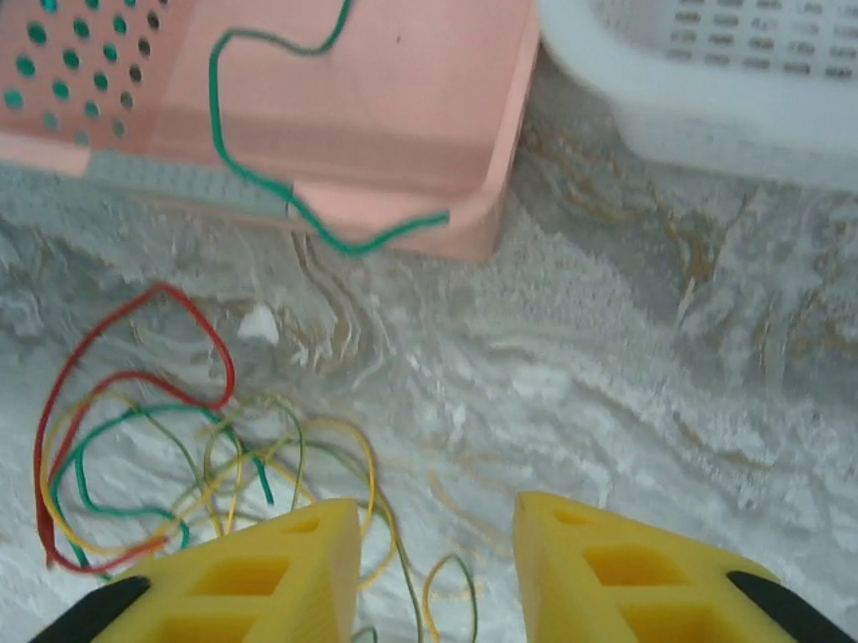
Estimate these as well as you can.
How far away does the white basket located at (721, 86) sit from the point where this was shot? 12.4cm.
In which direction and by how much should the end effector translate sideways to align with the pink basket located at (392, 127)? 1.9cm to the left.
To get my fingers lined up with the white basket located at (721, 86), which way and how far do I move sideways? 6.9cm to the right.
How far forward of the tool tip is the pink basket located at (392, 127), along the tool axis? 19.9cm.
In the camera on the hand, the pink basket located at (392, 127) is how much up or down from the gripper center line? 4.9cm up.
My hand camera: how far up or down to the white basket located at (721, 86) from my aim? 7.0cm up.
